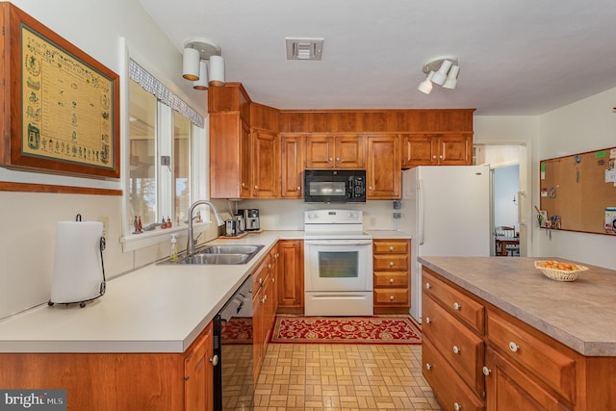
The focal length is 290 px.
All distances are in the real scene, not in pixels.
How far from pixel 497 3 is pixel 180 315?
2273 mm

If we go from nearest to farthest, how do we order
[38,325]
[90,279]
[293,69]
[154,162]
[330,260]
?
[38,325] → [90,279] → [154,162] → [293,69] → [330,260]

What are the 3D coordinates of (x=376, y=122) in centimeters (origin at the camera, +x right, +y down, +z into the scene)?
(84, -101, 354)

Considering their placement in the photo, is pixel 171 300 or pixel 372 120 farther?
pixel 372 120

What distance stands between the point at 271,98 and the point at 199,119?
35.5 inches

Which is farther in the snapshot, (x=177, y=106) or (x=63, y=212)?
(x=177, y=106)

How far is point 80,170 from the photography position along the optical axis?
1179 millimetres

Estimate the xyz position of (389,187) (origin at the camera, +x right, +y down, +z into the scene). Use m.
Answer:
(0.99, -0.22, 3.54)

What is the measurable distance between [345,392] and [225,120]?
2.48m

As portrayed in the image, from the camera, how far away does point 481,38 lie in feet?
6.66

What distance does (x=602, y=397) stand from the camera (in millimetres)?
811

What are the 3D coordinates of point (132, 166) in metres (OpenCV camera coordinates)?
(-1.09, -0.24, 1.80)

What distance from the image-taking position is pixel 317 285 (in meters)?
3.21

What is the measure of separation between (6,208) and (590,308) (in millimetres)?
1991

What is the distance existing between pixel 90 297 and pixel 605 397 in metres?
1.65

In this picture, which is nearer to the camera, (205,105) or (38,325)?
(38,325)

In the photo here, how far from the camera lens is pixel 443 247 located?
10.0 feet

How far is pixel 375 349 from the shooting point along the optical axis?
8.24ft

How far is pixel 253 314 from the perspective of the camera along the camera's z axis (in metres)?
1.75

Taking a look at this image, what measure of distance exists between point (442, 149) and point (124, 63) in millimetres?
3269

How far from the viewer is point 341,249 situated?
10.5ft

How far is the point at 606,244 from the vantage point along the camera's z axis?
2906 millimetres

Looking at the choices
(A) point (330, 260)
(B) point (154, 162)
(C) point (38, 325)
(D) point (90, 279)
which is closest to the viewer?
(C) point (38, 325)
